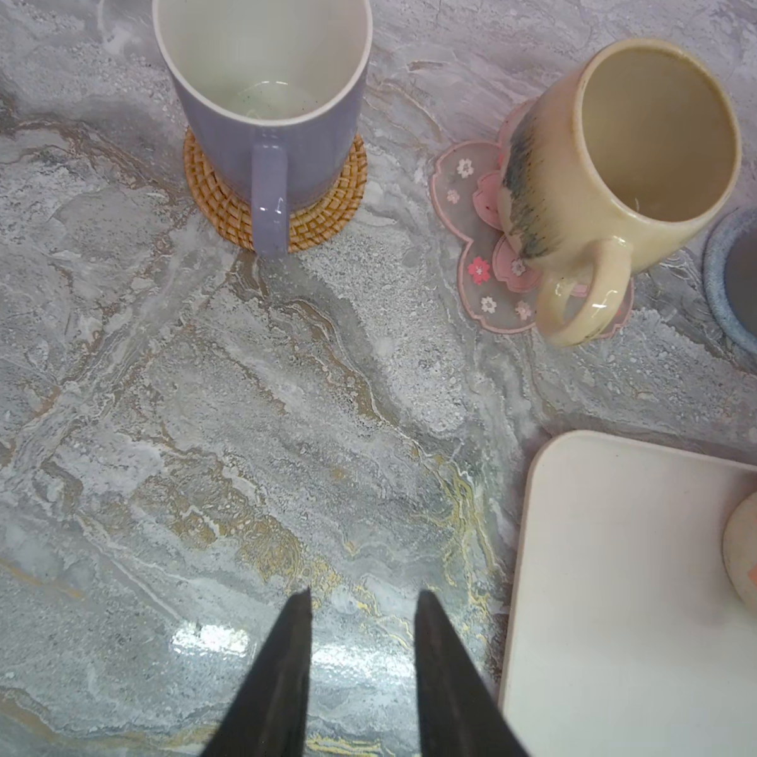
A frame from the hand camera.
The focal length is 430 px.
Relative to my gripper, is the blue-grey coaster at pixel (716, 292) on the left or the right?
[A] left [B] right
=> B
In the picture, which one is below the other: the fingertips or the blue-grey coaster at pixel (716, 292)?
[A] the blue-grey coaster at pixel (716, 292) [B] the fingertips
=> B
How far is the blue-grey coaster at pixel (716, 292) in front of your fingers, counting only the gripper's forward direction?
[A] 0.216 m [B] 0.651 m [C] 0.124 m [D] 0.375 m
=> A
